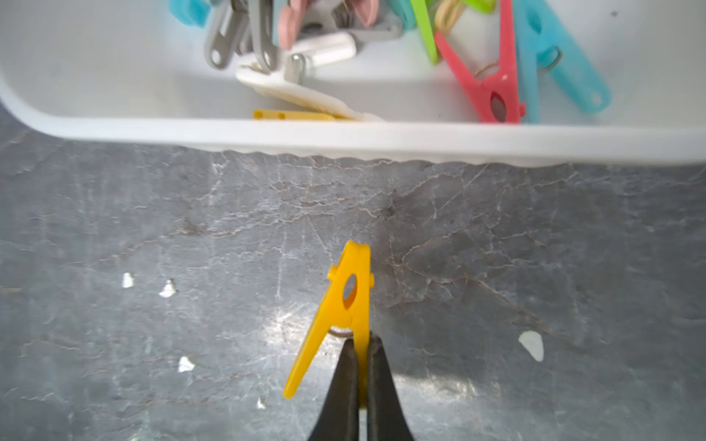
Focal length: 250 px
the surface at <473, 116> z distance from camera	4.4 inches
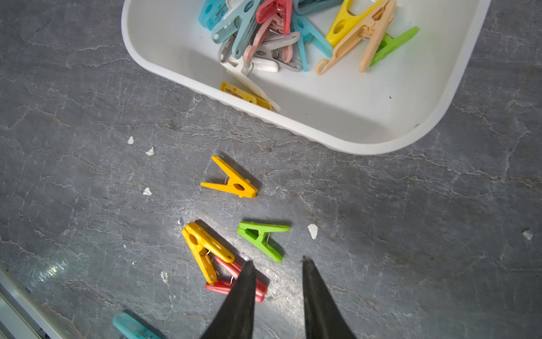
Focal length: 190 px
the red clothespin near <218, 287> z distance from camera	6.9 inches
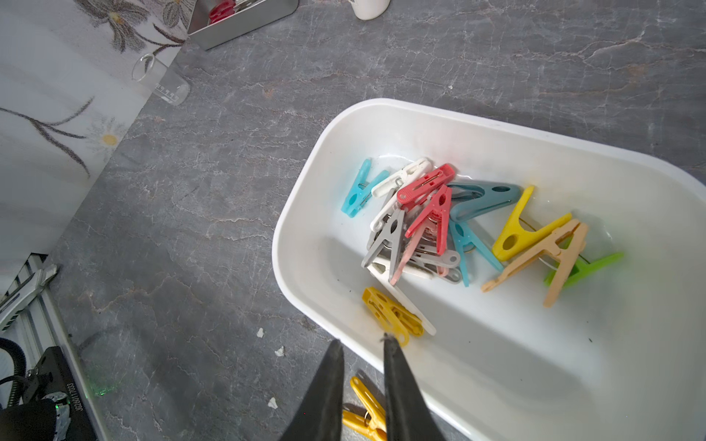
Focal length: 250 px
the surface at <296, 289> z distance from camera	7.4 inches
